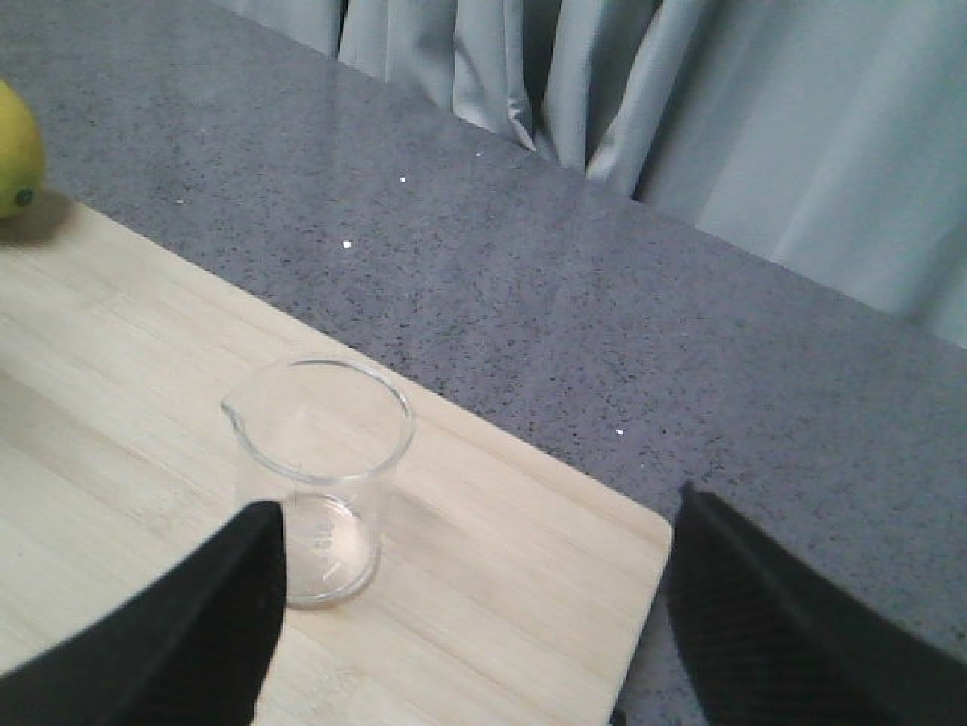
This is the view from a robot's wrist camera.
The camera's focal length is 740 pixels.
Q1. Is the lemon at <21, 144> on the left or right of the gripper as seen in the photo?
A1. Left.

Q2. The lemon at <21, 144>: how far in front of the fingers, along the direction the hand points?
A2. 227 mm.

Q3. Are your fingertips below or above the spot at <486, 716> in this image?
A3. Above.

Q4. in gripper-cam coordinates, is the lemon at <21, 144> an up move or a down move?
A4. Up.

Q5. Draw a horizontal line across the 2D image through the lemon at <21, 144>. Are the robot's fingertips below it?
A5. Yes.

